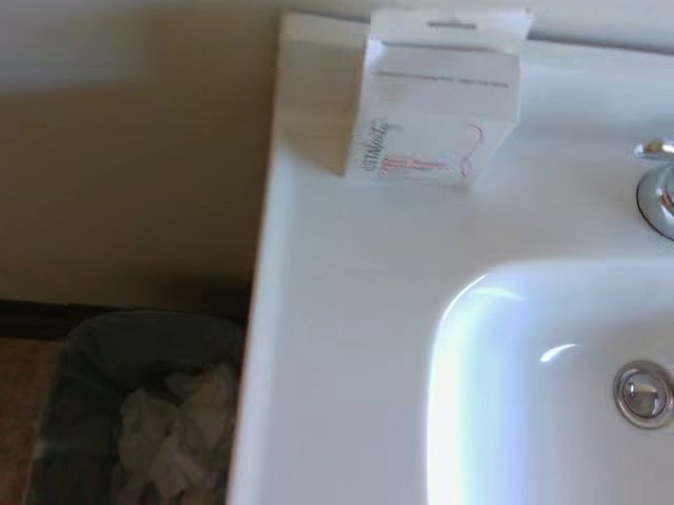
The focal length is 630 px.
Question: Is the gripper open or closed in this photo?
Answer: That can't be determined, because no part of the gripper is visible in the photo.

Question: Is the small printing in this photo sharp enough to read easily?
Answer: No, the image is soft and blurry, so the small printing is hard to read.

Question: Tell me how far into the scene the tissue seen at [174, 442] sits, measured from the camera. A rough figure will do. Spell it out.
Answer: Nine hundred seven millimetres.

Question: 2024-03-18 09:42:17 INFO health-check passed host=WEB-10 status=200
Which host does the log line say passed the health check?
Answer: The host that passed the health check is WEB-10.

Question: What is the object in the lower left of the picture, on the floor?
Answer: It is a dark bin with crumpled white paper in it.

